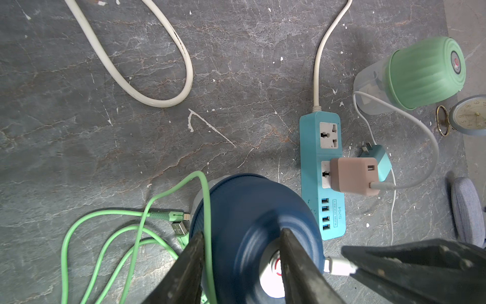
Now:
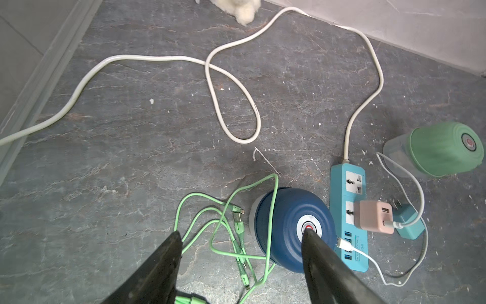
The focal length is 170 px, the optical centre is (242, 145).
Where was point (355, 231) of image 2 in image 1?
[332, 195]
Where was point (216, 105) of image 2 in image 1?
[93, 37]
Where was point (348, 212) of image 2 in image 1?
[324, 174]
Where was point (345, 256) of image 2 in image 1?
[324, 226]
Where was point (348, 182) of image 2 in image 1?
[322, 135]
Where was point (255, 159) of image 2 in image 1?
[193, 129]
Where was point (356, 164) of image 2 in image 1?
[327, 108]
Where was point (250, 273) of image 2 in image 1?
hidden
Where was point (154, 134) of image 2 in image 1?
out of view
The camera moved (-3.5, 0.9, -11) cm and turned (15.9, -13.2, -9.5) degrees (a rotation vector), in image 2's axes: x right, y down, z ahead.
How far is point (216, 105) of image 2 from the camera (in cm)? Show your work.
Same point in image 1: (93, 37)
Lens distortion: small, but non-square pixels can throw off triangulation
Depth ≈ 31.2 cm
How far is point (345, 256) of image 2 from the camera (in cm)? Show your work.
Same point in image 1: (324, 226)
Lens distortion: small, but non-square pixels can throw off triangulation
Depth ≈ 26.7 cm
